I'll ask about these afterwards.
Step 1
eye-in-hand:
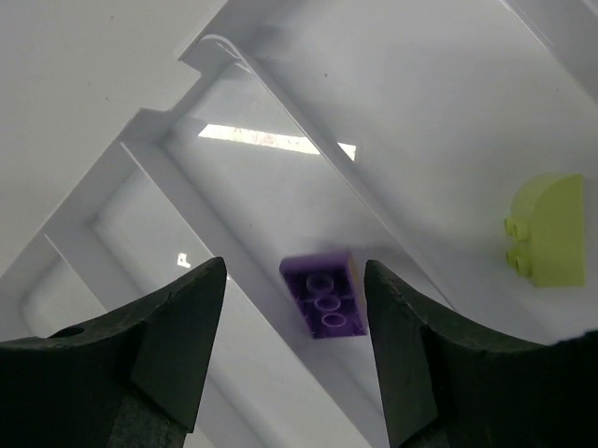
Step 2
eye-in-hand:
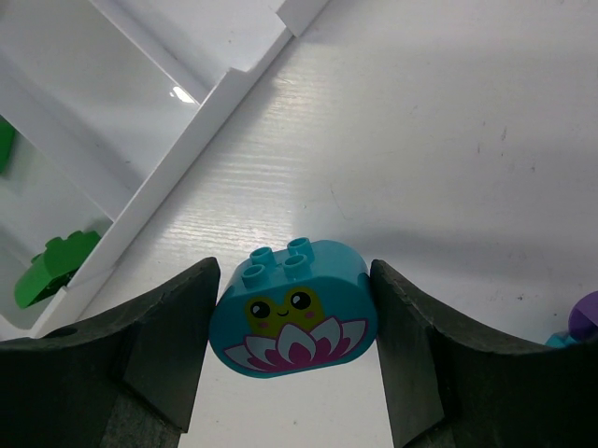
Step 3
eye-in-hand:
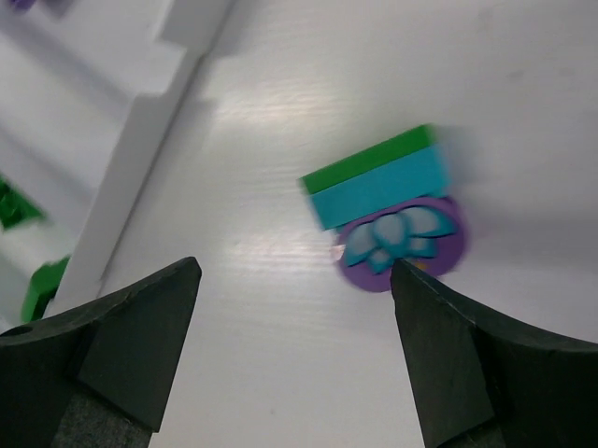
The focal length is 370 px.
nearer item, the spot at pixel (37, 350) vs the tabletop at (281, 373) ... The spot at pixel (37, 350)
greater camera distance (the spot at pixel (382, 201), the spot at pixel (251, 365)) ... The spot at pixel (251, 365)
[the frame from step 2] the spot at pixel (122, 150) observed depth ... 8.7 inches
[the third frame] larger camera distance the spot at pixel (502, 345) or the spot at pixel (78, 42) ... The spot at pixel (78, 42)
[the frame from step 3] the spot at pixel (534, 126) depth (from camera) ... 6.7 inches
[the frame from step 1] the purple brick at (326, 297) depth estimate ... 7.1 inches
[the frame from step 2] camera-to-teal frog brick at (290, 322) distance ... 5.0 inches
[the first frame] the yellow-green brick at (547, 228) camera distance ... 6.0 inches
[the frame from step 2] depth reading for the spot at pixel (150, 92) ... 8.2 inches
